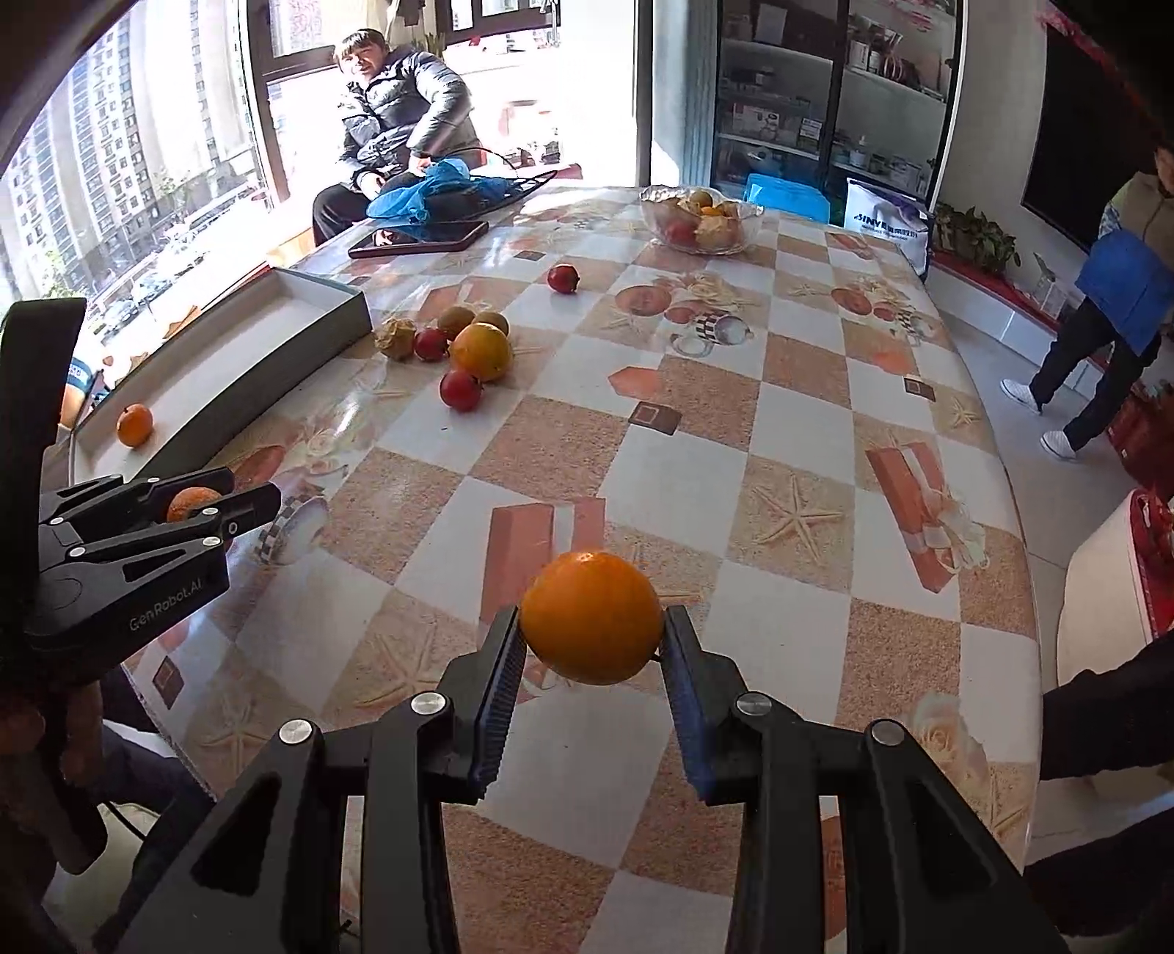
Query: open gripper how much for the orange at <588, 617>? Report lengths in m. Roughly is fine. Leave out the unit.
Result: 0.03
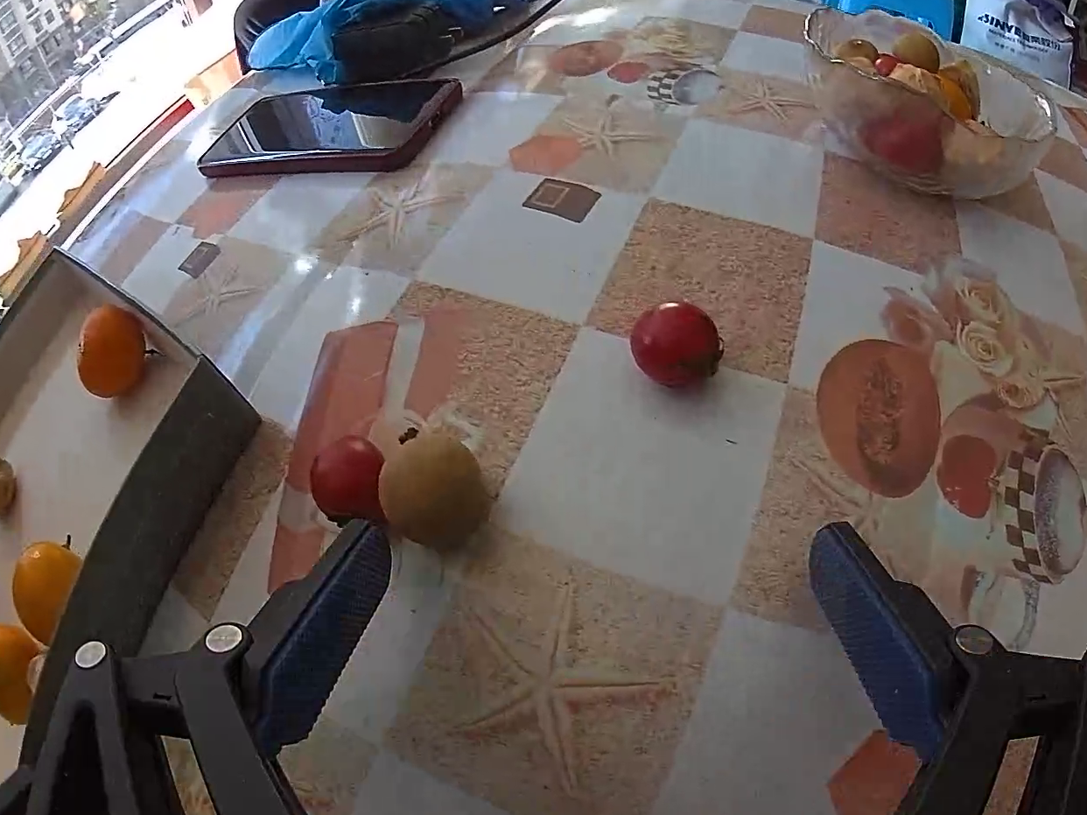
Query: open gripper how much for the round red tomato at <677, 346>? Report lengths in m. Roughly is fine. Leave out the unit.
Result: 0.02
